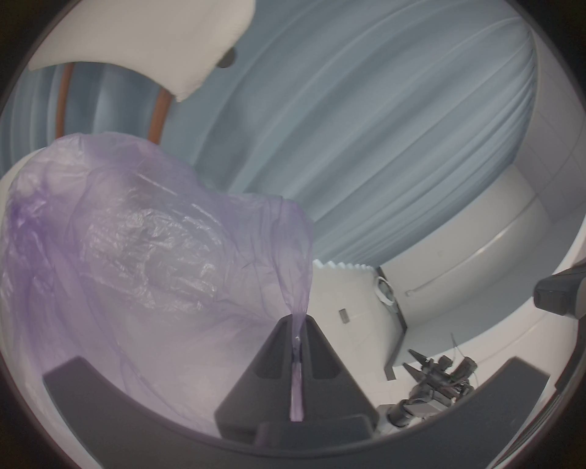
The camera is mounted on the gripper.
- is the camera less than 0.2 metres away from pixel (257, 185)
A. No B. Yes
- A.
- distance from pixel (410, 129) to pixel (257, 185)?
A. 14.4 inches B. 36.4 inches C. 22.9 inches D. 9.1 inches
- C.
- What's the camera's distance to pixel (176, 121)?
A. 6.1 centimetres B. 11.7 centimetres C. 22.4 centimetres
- C.
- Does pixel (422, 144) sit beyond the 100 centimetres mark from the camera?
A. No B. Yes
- A.
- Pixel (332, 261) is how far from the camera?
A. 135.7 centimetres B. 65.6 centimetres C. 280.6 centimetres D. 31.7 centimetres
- A.
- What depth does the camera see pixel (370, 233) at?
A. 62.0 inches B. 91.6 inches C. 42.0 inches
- C.
